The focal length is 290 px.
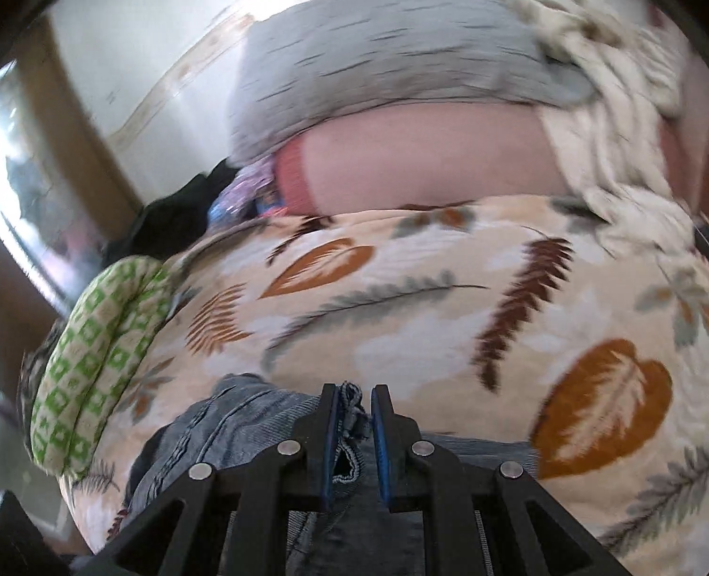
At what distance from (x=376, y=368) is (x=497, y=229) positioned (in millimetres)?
248

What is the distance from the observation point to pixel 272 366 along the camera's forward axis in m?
0.313

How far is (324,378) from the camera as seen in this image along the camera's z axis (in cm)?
27.9

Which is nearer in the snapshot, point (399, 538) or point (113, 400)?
point (399, 538)

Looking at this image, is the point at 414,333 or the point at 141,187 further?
the point at 141,187

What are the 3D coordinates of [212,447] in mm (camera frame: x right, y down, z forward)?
(-92, 100, 149)

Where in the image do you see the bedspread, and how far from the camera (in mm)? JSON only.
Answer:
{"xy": [394, 304], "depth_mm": 318}

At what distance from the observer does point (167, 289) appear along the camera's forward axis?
498 mm

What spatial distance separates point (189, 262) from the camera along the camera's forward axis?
54.4 centimetres

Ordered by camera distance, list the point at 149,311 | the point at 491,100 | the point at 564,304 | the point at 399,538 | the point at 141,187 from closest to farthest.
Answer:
the point at 399,538 → the point at 564,304 → the point at 491,100 → the point at 149,311 → the point at 141,187

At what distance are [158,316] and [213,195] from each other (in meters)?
0.397

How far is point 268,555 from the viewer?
33 mm

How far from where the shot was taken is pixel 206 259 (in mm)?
550

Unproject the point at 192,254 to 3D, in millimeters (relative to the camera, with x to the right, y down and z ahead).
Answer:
(-337, -76, 537)

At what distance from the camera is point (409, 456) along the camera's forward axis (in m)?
0.066

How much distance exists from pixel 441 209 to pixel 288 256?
262 millimetres

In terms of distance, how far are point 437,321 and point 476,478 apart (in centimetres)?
22.8

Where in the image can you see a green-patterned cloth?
(97, 361)

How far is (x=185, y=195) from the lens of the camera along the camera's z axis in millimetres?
674

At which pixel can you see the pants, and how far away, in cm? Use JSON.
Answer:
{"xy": [234, 422], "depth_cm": 15.4}
